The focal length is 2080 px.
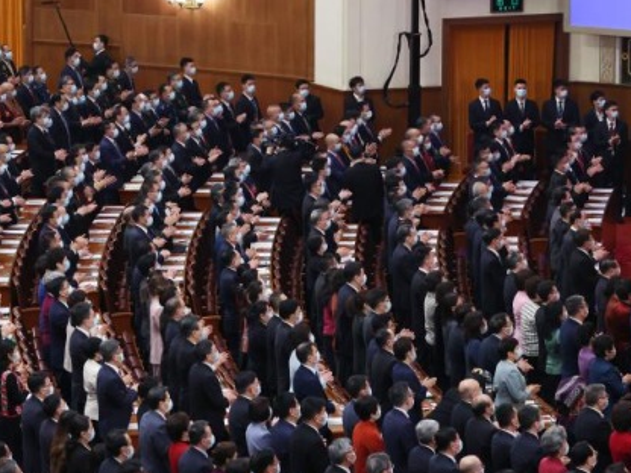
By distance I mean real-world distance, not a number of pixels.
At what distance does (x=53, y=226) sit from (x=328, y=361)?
2548 mm

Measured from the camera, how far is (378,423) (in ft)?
43.2

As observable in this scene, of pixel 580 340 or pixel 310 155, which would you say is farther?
pixel 310 155

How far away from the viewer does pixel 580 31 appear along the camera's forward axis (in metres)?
24.5

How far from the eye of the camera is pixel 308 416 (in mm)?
12676

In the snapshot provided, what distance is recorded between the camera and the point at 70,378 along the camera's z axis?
1564 centimetres

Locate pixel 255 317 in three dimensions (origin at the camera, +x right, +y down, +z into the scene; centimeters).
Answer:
(-45, 60, 1546)

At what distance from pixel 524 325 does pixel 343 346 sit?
4.66ft

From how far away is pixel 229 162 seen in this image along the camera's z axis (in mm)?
20130

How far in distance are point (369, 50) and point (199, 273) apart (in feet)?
21.0

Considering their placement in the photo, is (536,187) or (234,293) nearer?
(234,293)

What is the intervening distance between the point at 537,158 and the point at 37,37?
23.1 feet

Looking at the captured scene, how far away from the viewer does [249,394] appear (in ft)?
43.3

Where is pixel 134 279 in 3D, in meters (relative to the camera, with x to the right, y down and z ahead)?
(-1.47, 0.35, 16.86)

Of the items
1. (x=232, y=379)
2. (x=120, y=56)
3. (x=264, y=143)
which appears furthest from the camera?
(x=120, y=56)

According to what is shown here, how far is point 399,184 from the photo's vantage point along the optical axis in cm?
1971

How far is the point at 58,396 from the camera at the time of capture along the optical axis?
13.2 metres

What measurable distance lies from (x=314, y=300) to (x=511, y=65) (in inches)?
343

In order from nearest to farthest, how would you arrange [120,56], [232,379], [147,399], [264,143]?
[147,399] < [232,379] < [264,143] < [120,56]

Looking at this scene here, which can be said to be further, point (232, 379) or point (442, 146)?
point (442, 146)

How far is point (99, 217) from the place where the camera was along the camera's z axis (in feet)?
64.4

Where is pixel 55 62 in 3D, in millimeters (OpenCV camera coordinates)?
(-3422, -2284, 27244)

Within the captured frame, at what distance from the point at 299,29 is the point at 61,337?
1028 cm
